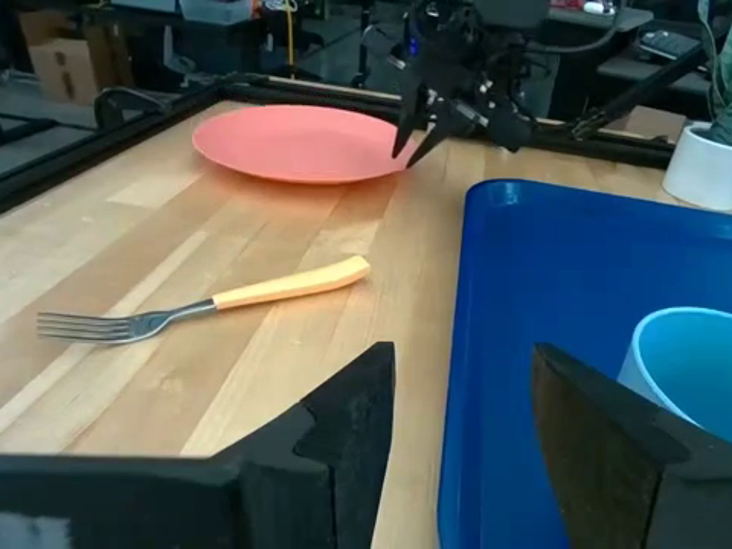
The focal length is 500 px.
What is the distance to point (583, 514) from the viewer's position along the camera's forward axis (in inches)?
2.98

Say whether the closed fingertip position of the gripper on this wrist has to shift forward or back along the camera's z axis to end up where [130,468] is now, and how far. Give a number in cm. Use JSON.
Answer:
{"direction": "back", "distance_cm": 7.1}

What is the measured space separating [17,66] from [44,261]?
3866 mm

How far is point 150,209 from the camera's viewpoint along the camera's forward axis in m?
0.443

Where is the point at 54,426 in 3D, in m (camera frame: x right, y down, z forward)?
(-0.149, 0.073, 0.251)

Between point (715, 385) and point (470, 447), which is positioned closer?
point (715, 385)

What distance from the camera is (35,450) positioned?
23.9 centimetres

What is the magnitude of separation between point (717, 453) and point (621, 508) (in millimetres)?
15

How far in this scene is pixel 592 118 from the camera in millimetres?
663

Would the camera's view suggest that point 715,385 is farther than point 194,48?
No

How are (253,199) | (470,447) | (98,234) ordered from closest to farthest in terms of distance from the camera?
(470,447) → (98,234) → (253,199)

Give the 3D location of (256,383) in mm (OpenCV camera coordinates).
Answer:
(-60, 61, 284)

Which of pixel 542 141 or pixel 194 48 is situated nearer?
pixel 542 141

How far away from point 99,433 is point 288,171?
33.7 centimetres

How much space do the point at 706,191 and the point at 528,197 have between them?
9.65 inches

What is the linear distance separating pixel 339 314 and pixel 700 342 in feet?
0.715

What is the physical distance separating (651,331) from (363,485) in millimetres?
150

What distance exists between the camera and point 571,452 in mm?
80

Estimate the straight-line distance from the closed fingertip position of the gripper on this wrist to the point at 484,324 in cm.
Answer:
23.9

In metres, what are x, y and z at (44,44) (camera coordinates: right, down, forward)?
(-1.875, -1.350, 3.098)

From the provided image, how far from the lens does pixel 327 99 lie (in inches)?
29.08

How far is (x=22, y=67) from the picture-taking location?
11.166 ft

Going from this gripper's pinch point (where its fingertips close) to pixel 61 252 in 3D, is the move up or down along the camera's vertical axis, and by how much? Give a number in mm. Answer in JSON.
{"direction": "up", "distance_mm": 36}

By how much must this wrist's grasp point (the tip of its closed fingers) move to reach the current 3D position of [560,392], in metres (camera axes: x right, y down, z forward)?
(0.013, 0.001, -0.024)

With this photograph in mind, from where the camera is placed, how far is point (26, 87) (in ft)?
11.157

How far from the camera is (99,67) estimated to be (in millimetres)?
3160

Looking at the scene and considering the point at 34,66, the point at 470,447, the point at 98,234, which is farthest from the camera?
the point at 34,66
